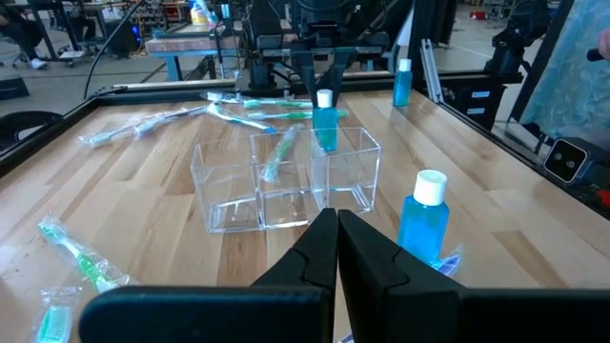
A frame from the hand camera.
### Need the left-right offset of the white cap at column 431, row 184 wrt the fingertips.
Right 3.4 inches

### find the forward offset of the white cap at column 431, row 184 from the fingertips along the approach axis
5.0 inches

